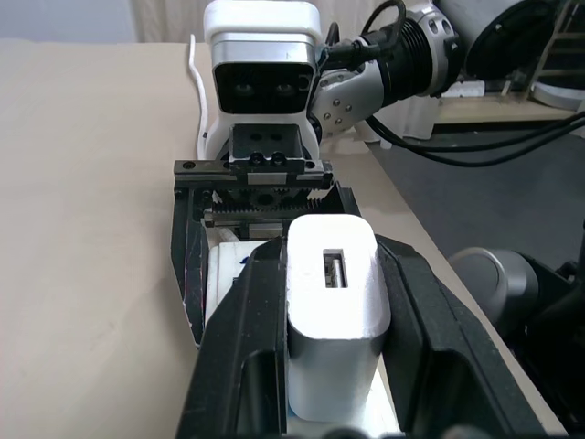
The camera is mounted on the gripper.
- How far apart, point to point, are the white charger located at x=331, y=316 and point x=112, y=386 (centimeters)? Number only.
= 11.9
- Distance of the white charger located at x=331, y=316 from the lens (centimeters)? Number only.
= 7.4
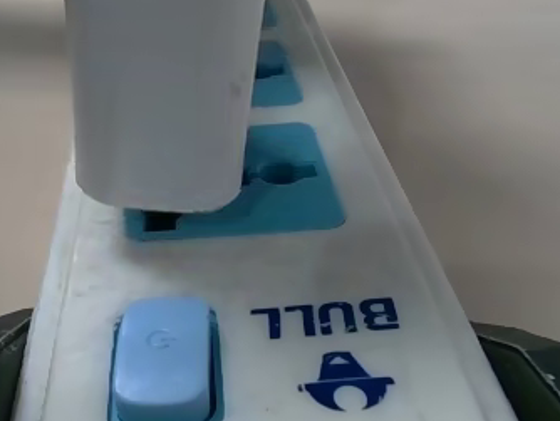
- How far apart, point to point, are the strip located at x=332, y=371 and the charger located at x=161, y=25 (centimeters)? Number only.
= 4.1
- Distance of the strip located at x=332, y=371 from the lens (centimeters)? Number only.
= 7.1
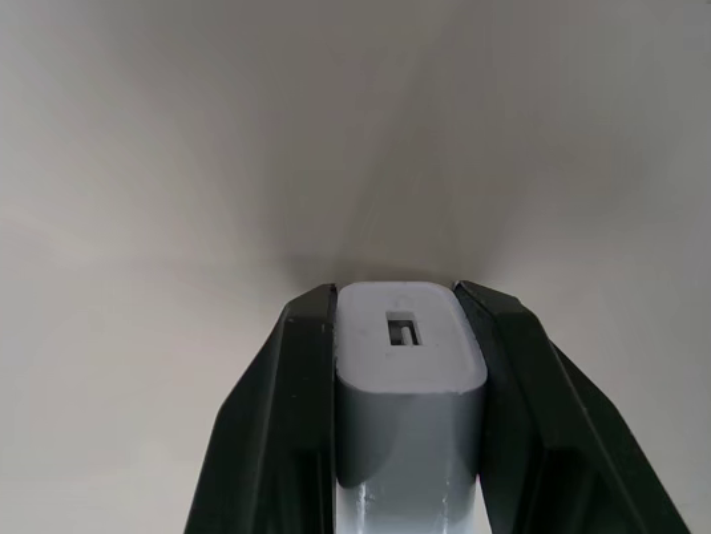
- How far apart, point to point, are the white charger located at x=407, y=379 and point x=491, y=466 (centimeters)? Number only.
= 1.7
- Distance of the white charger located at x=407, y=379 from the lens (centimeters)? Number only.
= 7.2
